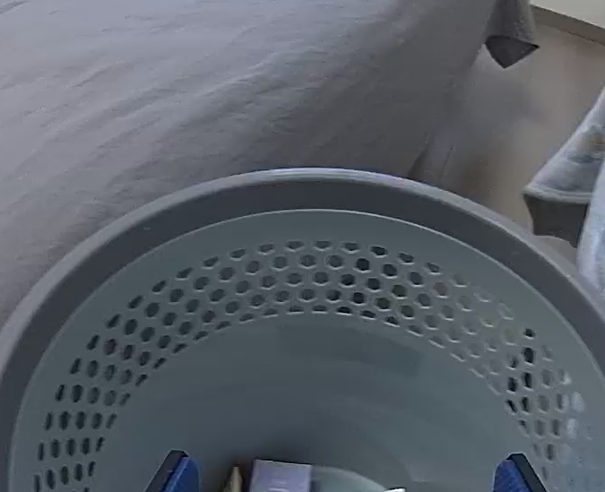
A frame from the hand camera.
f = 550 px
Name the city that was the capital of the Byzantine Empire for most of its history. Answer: Constantinople was the capital of the Byzantine Empire for most of its history.
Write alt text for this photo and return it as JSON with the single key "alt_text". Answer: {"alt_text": "Looking into a grey perforated plastic basket beside a surface draped in grey fabric"}
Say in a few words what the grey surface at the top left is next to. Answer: A round basket with holes
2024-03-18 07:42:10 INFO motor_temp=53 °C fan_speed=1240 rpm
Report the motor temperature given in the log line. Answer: The motor temperature is 53 °C.
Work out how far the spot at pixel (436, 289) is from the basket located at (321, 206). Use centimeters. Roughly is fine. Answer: about 7 centimeters
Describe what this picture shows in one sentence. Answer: A view down into a round grey plastic basket with rows of holes, with a few small items at the bottom and a grey cloth-covered surface beside it.
